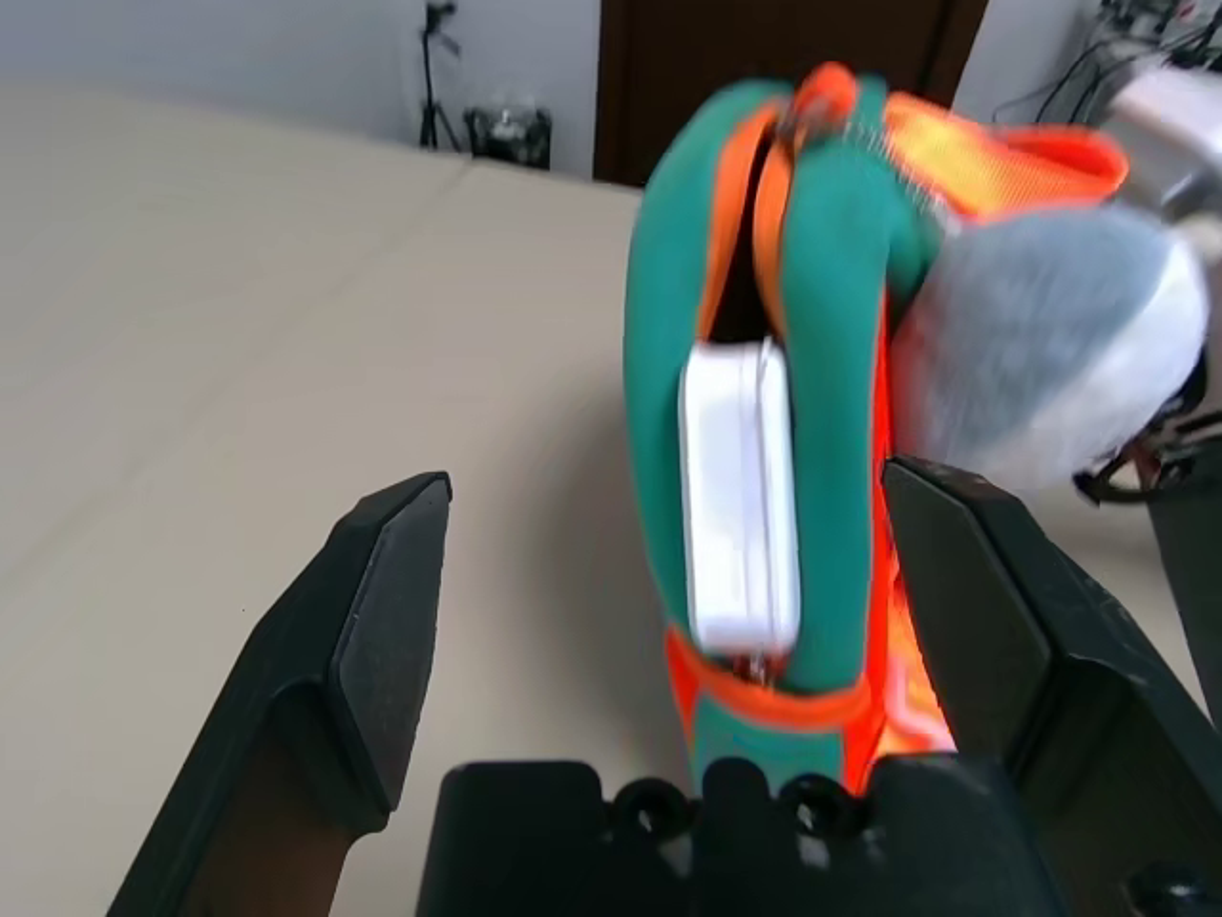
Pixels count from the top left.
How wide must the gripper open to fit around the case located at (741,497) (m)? 0.030 m
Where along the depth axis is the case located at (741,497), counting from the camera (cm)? 20.4 cm
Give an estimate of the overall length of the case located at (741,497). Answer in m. 0.087 m
